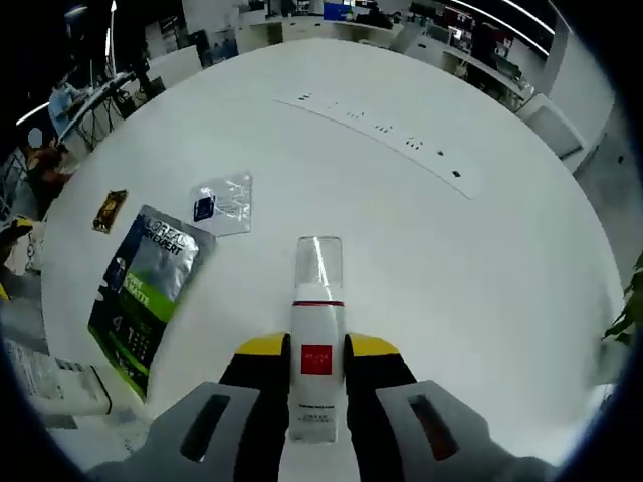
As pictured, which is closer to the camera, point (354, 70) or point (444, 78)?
point (354, 70)

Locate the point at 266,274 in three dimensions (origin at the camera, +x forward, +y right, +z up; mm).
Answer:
(144, -36, -23)

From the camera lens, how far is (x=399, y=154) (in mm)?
204

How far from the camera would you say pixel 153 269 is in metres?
0.139

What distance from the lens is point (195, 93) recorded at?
31.5 cm

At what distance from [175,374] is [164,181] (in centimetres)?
20.1

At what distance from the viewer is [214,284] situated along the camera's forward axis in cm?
14.0

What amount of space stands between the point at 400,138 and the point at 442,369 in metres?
0.238

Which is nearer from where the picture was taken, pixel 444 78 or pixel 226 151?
pixel 226 151

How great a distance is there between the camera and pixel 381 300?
13.6 cm

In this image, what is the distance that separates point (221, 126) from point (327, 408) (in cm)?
31.3

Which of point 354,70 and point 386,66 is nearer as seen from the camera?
point 354,70

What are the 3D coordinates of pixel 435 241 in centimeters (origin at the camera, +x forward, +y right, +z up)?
(15.6, 9.6, 0.0)

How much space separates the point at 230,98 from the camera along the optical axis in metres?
0.277

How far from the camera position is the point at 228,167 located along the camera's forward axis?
7.66 inches

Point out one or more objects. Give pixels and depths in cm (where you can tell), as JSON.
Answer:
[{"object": "clear packet", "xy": [223, 204]}, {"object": "white bottle", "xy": [315, 362], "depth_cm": 9.3}, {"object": "green sachet", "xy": [146, 291], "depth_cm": 13.0}, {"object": "pale tube", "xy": [55, 387]}]

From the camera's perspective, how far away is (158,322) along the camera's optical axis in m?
0.121

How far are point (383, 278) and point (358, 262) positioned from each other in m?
0.021
